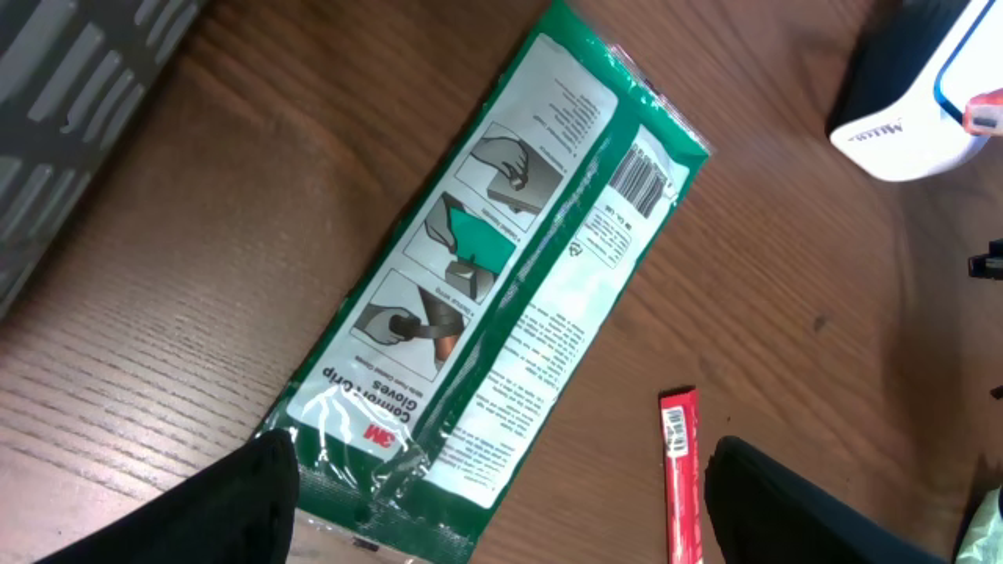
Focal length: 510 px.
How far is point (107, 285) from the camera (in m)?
0.223
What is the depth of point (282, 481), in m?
0.090
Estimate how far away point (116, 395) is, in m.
0.227
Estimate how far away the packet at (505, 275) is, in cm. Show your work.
Real size ≈ 30.4 cm
Opposite edges: (341, 527), (637, 73)
Size in the image = √((637 - 341)² + (527 - 73)²) = 542 px
Distance = focal length · real size / size in the image = 510 · 30.4 / 542 = 28.6 cm
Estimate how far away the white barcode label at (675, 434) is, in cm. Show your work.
Real size ≈ 3.3 cm
Opposite edges: (673, 407), (678, 456)
Size in the image = √((678 - 673)² + (456 - 407)²) = 49 px
Distance = focal length · real size / size in the image = 510 · 3.3 / 49 = 34.3 cm
